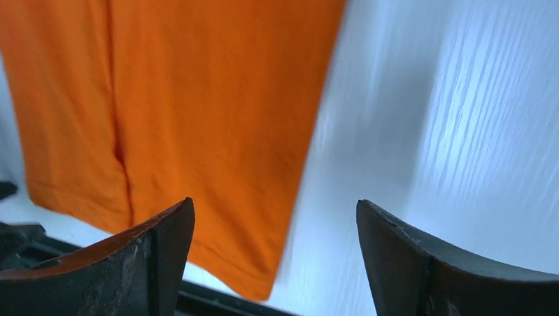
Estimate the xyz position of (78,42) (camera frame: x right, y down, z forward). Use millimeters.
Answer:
(-129, -74, 194)

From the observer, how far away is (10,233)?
227 millimetres

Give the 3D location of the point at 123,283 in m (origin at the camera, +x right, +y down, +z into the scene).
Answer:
(-0.042, 0.034, 0.080)

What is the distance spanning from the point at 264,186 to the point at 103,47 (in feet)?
0.43

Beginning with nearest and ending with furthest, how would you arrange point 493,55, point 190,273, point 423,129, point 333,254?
point 493,55 → point 423,129 → point 333,254 → point 190,273

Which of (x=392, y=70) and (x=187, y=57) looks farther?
(x=187, y=57)

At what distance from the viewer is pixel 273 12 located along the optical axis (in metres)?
0.15

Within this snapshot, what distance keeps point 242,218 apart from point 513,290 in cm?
16.9

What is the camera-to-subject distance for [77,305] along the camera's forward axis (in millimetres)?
62

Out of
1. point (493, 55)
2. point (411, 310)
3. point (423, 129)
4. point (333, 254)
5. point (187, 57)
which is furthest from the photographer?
point (333, 254)

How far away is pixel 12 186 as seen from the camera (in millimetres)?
277

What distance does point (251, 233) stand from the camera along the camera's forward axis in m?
0.21

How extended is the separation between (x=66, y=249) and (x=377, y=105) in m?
0.32

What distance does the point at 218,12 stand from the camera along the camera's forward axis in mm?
159

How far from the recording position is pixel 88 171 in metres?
0.24

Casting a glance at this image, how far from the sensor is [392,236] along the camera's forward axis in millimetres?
102

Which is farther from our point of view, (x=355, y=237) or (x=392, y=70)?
(x=355, y=237)

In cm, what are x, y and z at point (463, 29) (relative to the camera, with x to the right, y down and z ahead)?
(7.9, -5.5, 12.8)

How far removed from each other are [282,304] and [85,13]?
23.8cm

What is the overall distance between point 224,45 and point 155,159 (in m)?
0.10

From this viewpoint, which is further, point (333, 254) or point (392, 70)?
point (333, 254)

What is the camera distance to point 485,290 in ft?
0.18

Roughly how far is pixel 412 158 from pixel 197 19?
0.14m
